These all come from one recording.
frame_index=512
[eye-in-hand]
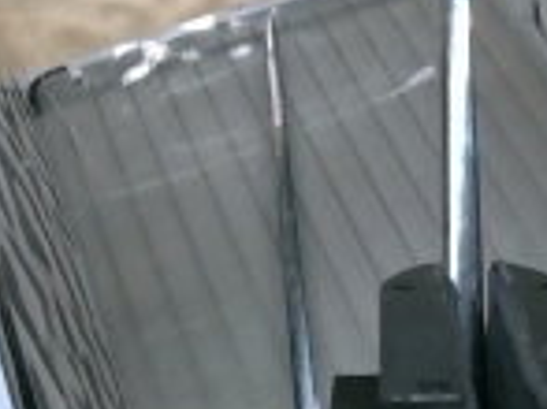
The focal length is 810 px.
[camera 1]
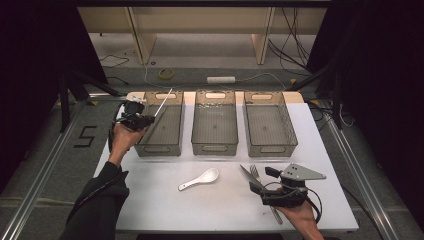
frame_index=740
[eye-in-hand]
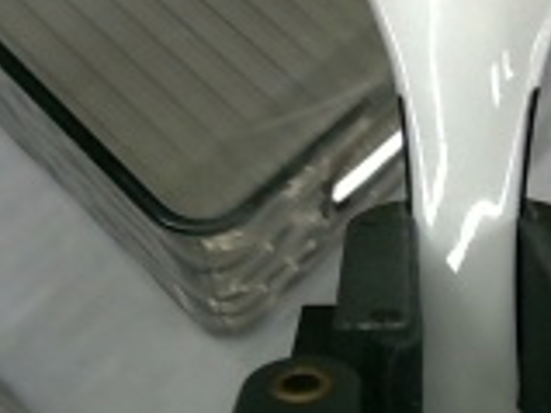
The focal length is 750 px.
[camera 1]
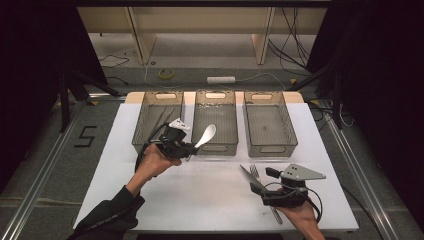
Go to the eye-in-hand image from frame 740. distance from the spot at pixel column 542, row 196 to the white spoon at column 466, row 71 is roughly 14.3 cm
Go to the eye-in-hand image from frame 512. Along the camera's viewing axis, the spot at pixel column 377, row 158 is 22.7 cm out.
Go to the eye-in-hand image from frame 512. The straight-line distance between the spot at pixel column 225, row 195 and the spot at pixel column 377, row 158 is 4.3 cm.
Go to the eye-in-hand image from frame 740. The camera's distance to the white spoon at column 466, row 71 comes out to 8.9 cm.
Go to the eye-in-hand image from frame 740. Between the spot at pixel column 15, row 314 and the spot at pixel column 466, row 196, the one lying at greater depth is the spot at pixel column 15, row 314.
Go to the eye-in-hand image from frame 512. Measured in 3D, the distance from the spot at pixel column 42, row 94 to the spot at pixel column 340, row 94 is 8.7 cm.
